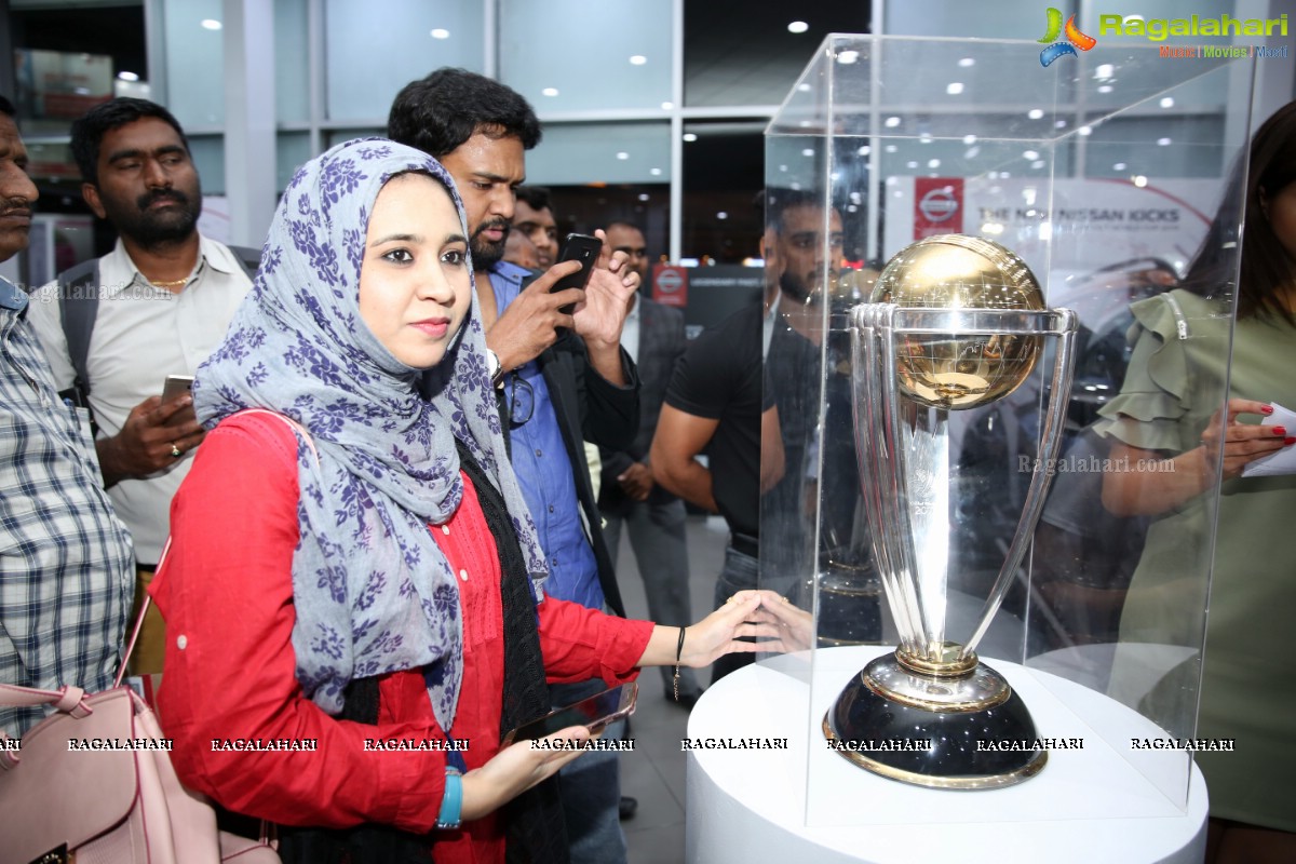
[request] Checking: how far is the man holding phone at x=140, y=320 from my camera right now, in meters? Digits only.
[reply] 1.564
[request] camera to the blue and white printed scarf distance pls
Give it in meters. Digits only.
[reply] 0.900
[request] longest dimension the black smartphone at x=581, y=714
Give it in meters. Digits only.
[reply] 0.135
